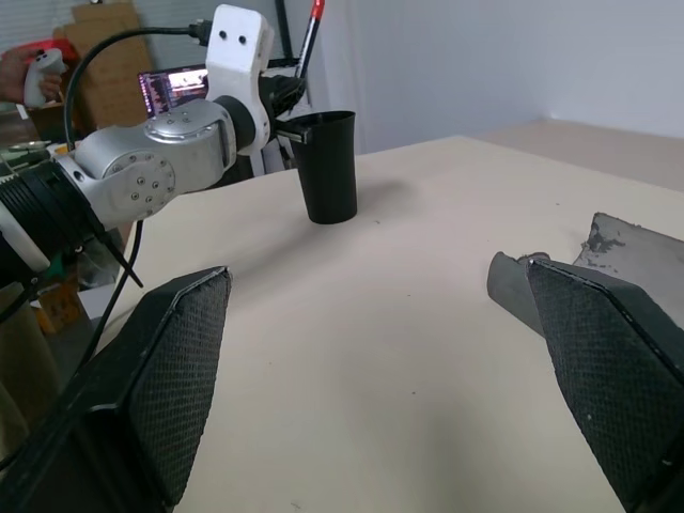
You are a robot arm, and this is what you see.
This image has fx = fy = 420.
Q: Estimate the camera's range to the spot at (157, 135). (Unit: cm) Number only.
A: 29.9
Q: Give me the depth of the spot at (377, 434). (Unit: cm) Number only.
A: 22.2
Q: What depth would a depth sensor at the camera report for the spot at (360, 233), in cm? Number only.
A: 45.3
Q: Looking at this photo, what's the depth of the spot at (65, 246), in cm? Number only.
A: 27.2
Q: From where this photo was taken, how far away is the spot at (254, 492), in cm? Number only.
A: 20.2
